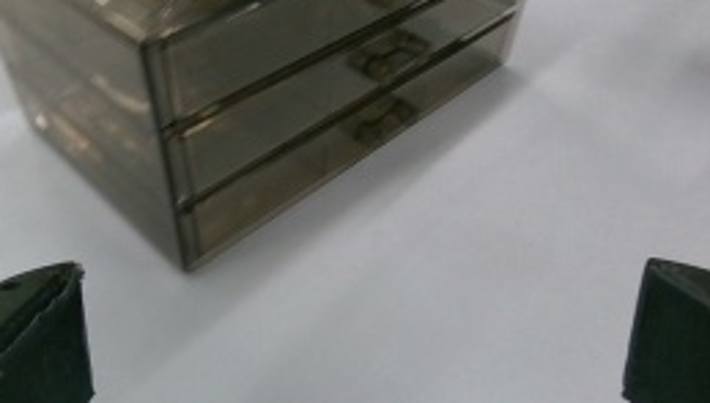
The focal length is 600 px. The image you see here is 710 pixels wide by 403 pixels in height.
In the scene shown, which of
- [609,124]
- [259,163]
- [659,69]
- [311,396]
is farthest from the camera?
[659,69]

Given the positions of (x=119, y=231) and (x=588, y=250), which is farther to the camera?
(x=588, y=250)

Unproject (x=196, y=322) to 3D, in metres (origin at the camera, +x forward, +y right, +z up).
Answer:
(0.222, -0.061, -0.046)

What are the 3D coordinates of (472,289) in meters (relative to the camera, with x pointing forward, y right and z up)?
(0.248, 0.048, -0.036)

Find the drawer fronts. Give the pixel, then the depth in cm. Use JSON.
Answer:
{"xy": [363, 64], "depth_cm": 25.4}

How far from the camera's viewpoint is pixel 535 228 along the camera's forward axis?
0.275 metres

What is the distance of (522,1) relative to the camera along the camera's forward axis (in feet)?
1.124

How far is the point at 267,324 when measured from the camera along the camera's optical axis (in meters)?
0.224

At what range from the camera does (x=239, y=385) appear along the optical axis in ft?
0.675

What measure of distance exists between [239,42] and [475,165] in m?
0.146

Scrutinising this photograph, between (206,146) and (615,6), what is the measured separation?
33.4 centimetres

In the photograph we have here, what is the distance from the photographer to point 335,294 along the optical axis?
23.8cm

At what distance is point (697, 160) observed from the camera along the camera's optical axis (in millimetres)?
321

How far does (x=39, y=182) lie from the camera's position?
0.262 m

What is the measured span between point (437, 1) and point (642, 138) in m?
0.138

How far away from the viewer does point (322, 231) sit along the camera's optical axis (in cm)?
26.1

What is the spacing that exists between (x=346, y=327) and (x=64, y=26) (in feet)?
0.482

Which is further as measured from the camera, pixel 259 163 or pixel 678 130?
pixel 678 130
